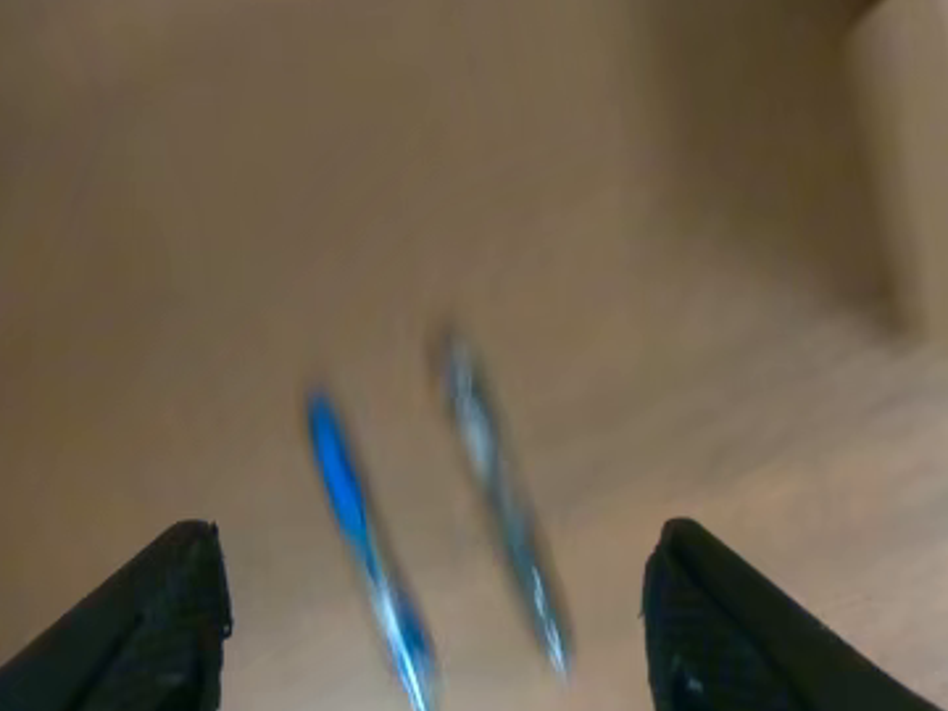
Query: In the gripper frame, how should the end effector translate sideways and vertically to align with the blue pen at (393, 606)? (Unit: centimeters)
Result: left: 2.4 cm, down: 20.7 cm
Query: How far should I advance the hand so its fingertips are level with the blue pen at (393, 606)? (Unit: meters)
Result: 0.180 m
